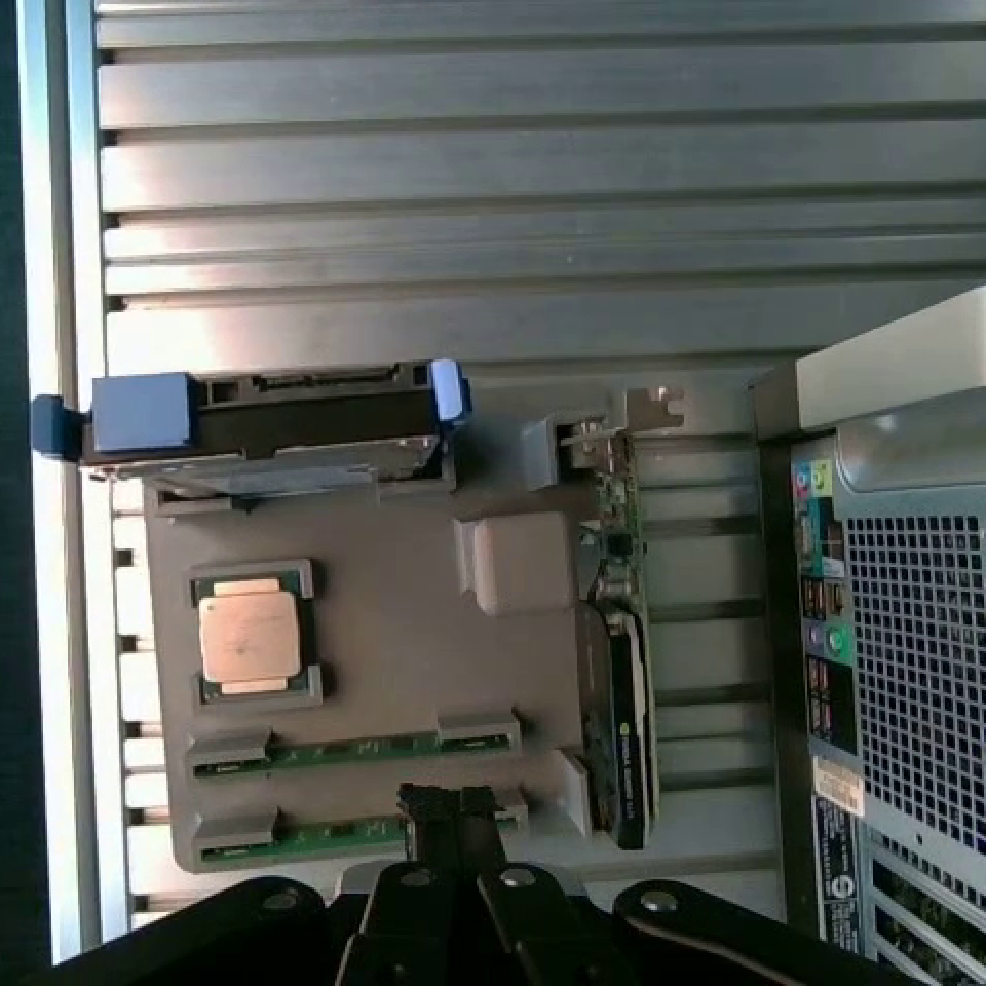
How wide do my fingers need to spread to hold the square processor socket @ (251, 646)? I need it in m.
0.043 meters
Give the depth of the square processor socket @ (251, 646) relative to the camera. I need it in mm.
355 millimeters
